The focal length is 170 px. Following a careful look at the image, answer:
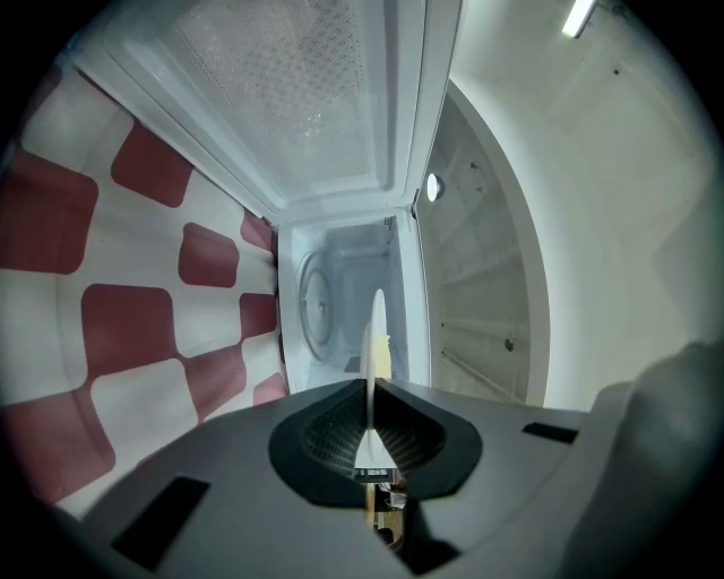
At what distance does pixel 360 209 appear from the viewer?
0.247 meters

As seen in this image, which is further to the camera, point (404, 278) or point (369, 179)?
point (404, 278)

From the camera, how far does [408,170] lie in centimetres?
17.0

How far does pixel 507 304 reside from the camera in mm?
2396

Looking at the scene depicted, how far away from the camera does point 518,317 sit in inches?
84.28

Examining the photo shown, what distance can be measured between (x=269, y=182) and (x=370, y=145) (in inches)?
5.04

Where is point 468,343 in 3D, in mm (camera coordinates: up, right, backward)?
(-1169, 2506, -3629)

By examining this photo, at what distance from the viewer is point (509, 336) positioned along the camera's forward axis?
2339mm

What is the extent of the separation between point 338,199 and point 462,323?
4.582m

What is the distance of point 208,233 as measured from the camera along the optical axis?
0.151 m

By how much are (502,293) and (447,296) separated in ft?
6.887

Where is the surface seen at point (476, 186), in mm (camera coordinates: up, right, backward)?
(2030, 2109, -2536)

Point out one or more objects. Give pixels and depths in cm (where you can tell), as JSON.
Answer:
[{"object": "turntable", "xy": [317, 304], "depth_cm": 35.7}, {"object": "plate", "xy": [375, 329]}]

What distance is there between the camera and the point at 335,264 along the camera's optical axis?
0.506 metres

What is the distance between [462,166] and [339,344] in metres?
4.155

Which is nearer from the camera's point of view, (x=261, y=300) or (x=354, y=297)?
(x=261, y=300)

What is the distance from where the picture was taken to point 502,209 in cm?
213.3

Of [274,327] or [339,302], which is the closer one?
[274,327]
